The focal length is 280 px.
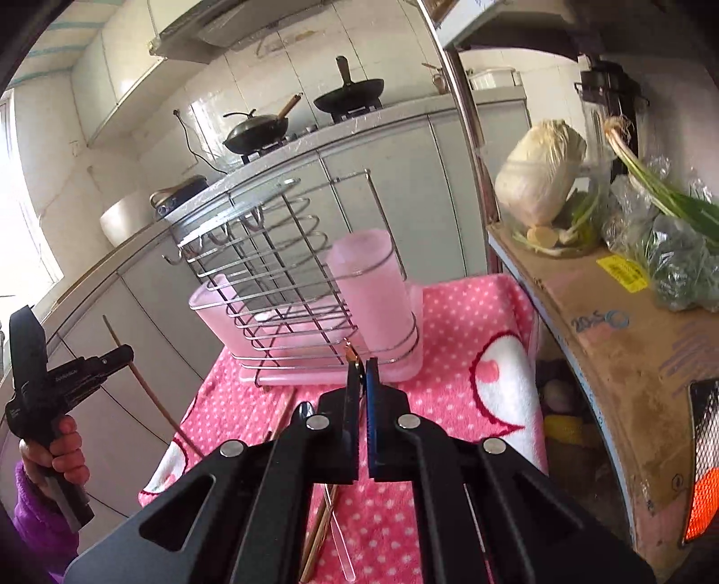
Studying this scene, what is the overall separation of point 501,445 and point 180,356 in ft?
4.01

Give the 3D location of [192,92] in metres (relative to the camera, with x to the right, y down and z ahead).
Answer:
(-1.007, -1.221, 1.084)

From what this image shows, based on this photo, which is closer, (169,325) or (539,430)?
(539,430)

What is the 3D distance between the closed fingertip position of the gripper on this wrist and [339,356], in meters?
0.18

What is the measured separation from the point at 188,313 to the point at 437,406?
1.18 metres

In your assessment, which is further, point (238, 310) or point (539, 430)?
point (238, 310)

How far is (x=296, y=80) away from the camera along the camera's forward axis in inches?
43.36

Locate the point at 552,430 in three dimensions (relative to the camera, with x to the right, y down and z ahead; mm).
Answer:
(406, 284, 431)

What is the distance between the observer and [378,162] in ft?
2.83

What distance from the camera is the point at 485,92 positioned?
0.67 metres

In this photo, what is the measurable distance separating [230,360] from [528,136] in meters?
0.64

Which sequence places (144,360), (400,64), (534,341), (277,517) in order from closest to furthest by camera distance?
(277,517)
(534,341)
(144,360)
(400,64)

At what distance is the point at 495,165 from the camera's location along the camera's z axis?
35.4 cm

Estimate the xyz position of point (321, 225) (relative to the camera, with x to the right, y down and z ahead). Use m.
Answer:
(-0.148, -0.267, 1.011)

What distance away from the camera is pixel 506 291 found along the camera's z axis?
36.0 cm

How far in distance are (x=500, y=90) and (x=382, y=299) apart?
93.8 cm

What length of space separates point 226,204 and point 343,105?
62.0 centimetres

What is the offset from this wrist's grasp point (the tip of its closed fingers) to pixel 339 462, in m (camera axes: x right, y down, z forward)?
(-0.007, 0.010, -0.061)

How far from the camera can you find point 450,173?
863mm

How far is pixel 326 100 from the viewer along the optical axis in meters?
0.91

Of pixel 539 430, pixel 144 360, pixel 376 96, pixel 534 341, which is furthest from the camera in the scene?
pixel 376 96

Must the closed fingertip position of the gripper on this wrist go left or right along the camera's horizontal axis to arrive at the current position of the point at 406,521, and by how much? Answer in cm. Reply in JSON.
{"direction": "right", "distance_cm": 3.9}

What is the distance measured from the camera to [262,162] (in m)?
0.86

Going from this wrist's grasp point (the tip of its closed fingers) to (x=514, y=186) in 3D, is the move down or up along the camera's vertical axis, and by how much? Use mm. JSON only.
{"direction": "up", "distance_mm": 189}

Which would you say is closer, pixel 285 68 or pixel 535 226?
pixel 535 226

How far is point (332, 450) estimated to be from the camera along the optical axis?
7.2 centimetres

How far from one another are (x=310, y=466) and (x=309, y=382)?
0.27 m
